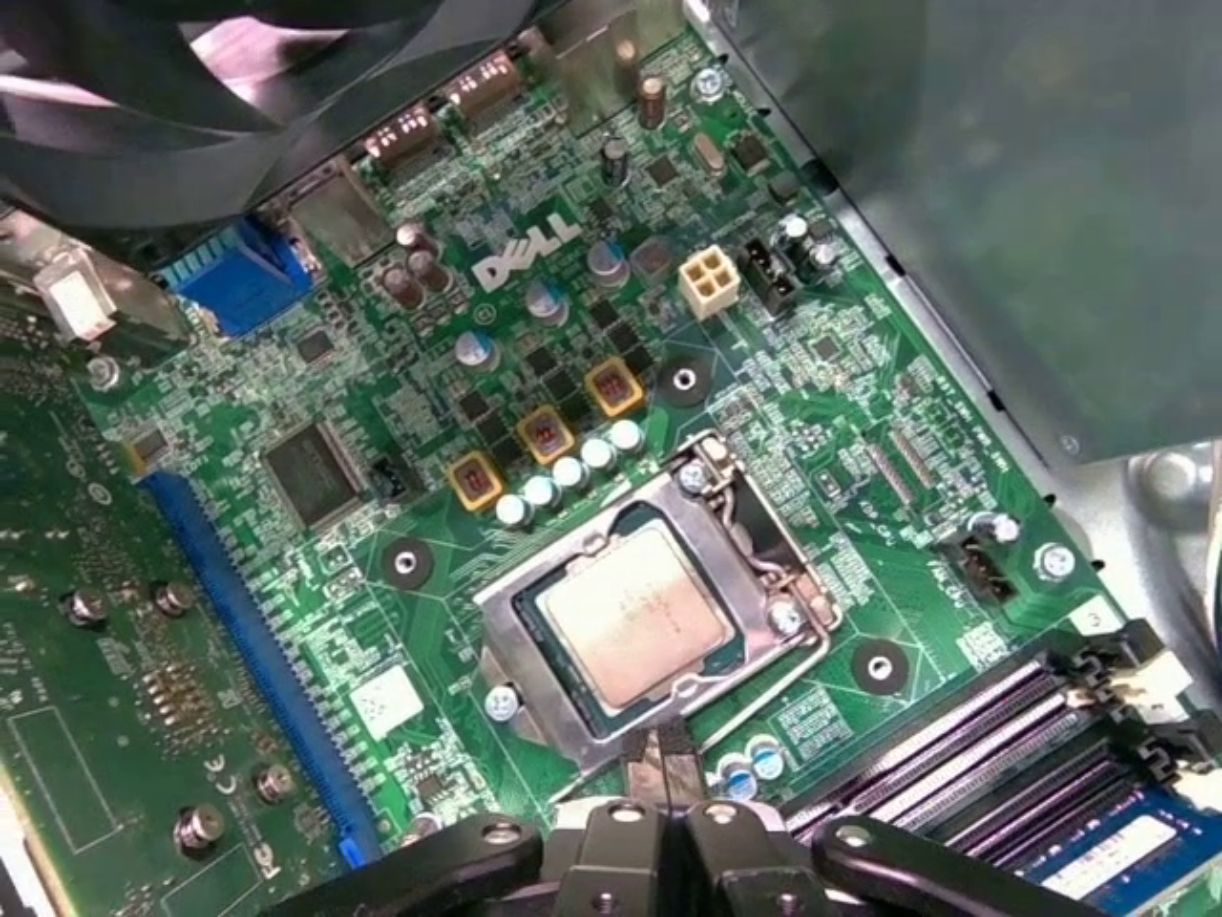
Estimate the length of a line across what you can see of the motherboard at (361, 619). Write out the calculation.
True size ~ 18.0 cm
Opposite edges: (38, 822), (889, 290)
Size in the image = sqrt((889 - 38)**2 + (822 - 290)**2) = 1004 px
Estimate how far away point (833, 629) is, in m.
0.16
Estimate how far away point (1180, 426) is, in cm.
12.7
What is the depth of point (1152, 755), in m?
0.14
